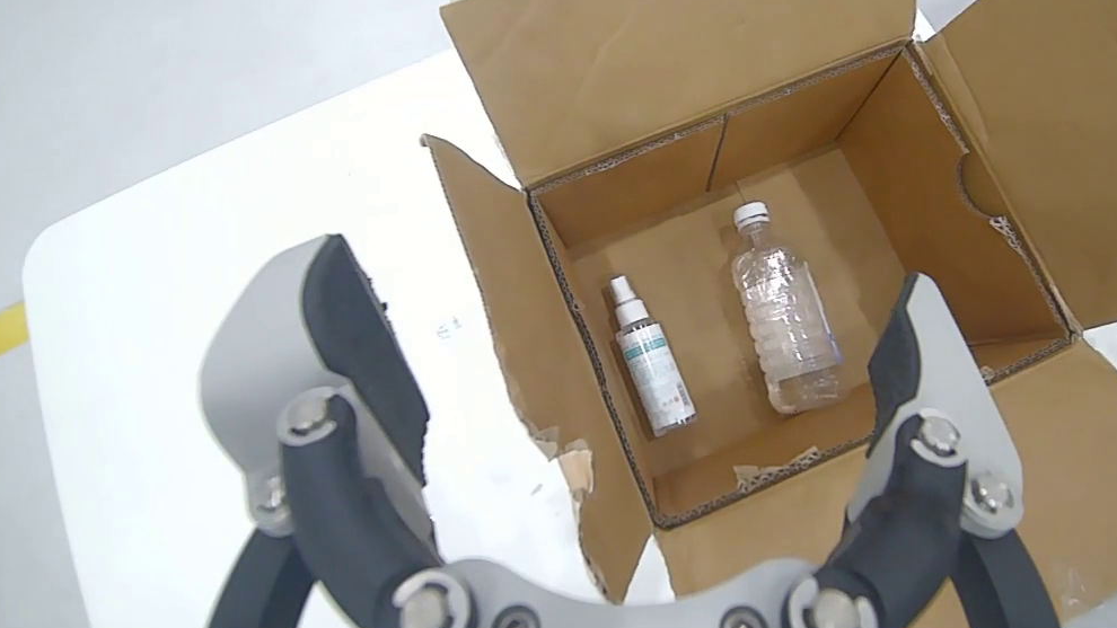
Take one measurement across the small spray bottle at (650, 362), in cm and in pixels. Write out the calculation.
Real size: about 13.7 cm
Edge pixels: (616, 278), (676, 426)
Apparent size = sqrt((676 - 616)^2 + (426 - 278)^2) = 160 px
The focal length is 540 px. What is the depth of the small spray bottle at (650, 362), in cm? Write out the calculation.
Distance from the camera = focal length * real size / apparent size = 540 * 13.7 / 160 = 46.2 cm
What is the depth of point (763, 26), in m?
0.358
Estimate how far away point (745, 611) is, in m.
0.060
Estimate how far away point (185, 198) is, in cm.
54.1
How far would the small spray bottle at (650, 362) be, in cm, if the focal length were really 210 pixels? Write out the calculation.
Distance from the camera = focal length * real size / apparent size = 210 * 13.7 / 160 = 18.0 cm
